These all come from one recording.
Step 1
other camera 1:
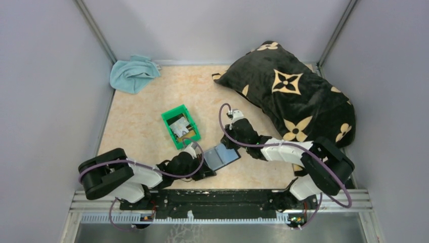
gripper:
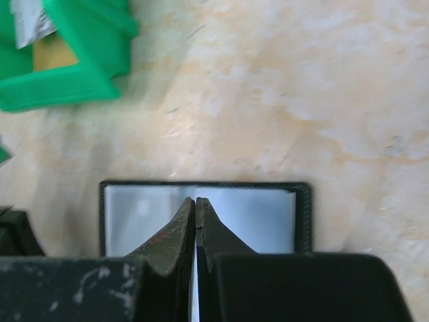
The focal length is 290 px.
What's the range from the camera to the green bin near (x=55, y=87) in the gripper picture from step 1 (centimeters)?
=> 19.9
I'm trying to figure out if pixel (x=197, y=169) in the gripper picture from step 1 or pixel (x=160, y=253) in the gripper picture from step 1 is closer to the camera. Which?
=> pixel (x=160, y=253) in the gripper picture from step 1
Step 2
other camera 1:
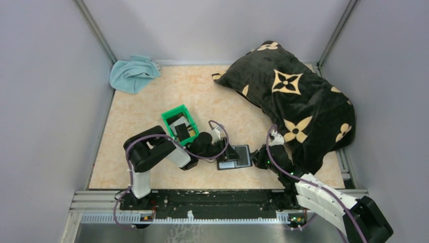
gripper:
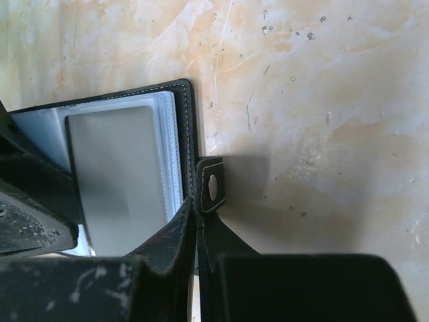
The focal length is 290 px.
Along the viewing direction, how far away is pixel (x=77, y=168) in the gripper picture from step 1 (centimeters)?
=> 24.2
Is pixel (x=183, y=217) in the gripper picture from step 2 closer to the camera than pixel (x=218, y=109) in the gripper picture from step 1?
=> yes
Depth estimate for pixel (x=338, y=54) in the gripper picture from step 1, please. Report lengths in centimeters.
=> 16.8
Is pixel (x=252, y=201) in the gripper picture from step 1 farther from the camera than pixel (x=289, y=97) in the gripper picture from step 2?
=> yes
